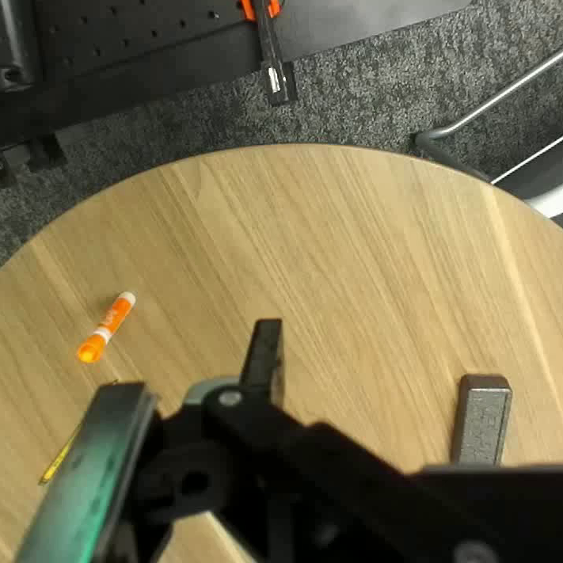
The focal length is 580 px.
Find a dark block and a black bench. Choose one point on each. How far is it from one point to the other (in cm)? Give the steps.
Dark block: at (482, 424), depth ≈ 66.3 cm
Black bench: at (142, 25), depth ≈ 53.4 cm
Difference across the image ≈ 52.7 cm
Depth difference = 66.3 - 53.4 = 12.9 cm
Distance = √(difference across the image² + depth difference²) = √(52.7² + 12.9²) = 54.3 cm
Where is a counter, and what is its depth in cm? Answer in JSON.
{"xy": [341, 271], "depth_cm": 61.6}
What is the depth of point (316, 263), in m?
0.613
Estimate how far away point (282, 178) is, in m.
0.583
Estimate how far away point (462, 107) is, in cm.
128.5
